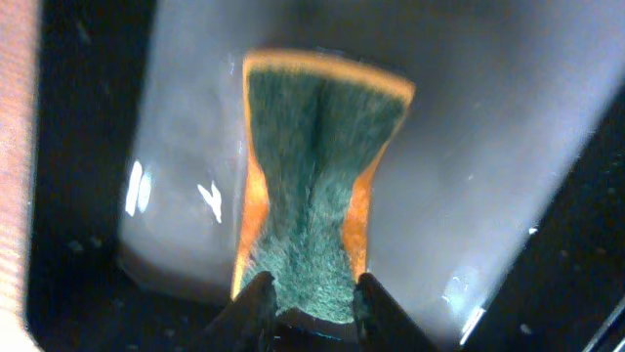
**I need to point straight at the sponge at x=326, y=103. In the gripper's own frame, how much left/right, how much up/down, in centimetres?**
0.5 cm right / 4.6 cm up

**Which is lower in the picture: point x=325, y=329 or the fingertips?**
point x=325, y=329

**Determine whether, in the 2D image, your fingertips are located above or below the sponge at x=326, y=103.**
below

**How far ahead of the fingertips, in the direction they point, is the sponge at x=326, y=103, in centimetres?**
~4.4 cm

